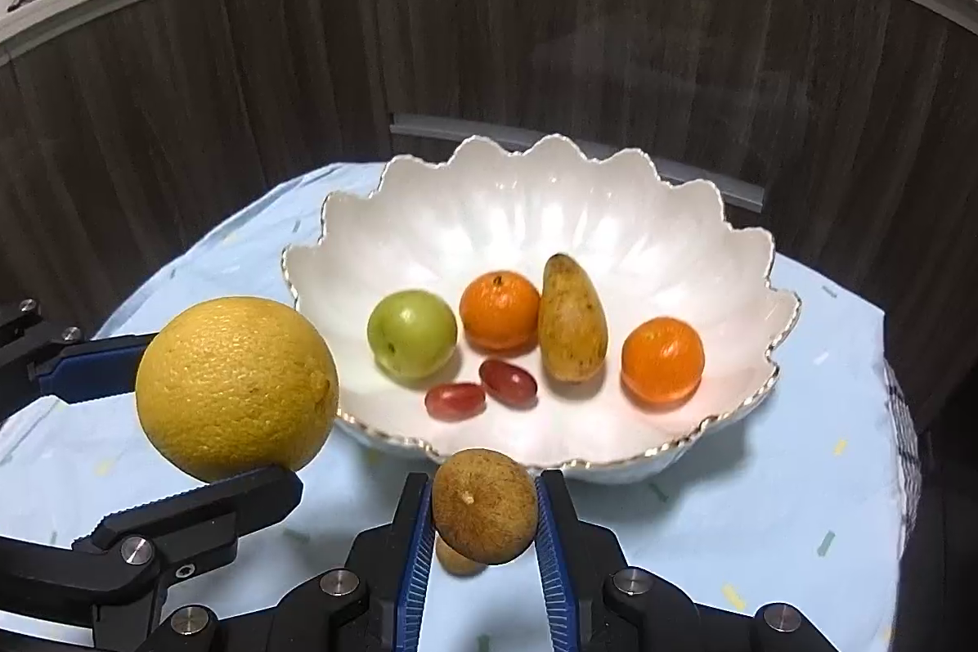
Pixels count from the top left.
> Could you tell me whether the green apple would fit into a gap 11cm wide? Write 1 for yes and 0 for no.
1
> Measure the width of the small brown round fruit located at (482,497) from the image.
2.3cm
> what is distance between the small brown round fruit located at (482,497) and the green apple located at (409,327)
15.8cm
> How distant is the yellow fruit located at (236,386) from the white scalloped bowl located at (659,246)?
29.4cm
